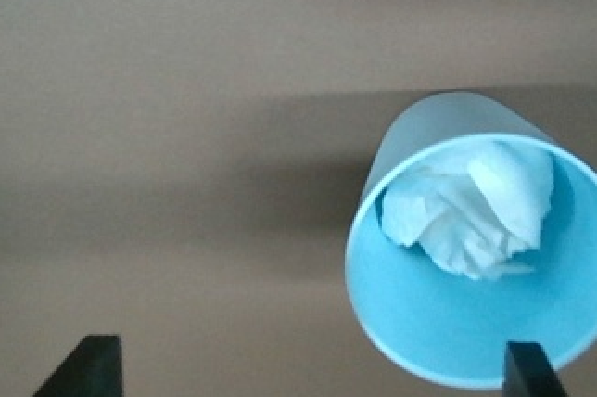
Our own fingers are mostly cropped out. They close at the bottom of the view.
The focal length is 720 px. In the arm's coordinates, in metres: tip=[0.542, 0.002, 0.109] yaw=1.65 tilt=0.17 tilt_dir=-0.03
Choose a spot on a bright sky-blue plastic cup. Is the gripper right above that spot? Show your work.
Bright sky-blue plastic cup: at (440, 323)
Spot straight below the gripper: (336, 198)
Offset right in the image ~ 0.035 m
Offset up in the image ~ -0.022 m
Image right, in the arm's axes = (cos(yaw), sin(yaw)) = (cos(1.65), sin(1.65)) = (-0.079, 0.997)
Image up, in the arm's axes = (-sin(yaw), cos(yaw)) = (-0.997, -0.079)
Move = offset right * image right + offset up * image up = 0.035 * (-0.079, 0.997) + (-0.022) * (-0.997, -0.079) = (0.019, 0.037) m
Target = tip + move = (0.542, 0.002) + (0.019, 0.037) = (0.561, 0.039) m
Length of the move = sqrt(0.019**2 + 0.037**2) = 0.042 m
Lined up (within 0.02 m)? 0.042 >= 0.02, so no
